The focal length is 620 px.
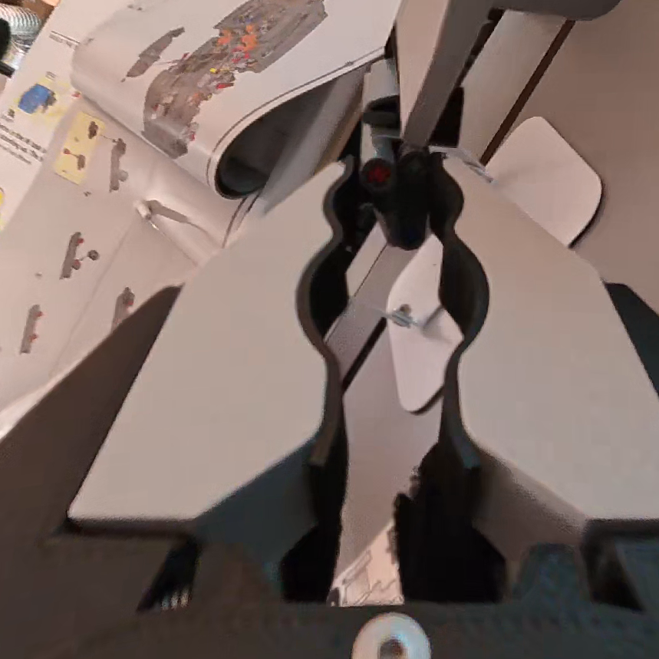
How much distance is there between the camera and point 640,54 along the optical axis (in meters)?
0.382

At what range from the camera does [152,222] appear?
41.8cm

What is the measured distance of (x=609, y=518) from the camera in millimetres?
64

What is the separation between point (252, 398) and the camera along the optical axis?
0.080 m

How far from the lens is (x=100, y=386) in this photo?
0.084 metres

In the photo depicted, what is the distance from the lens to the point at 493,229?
0.337 feet

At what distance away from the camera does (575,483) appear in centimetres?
6.7

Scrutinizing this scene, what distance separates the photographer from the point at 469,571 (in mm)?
291

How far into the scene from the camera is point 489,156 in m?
0.526
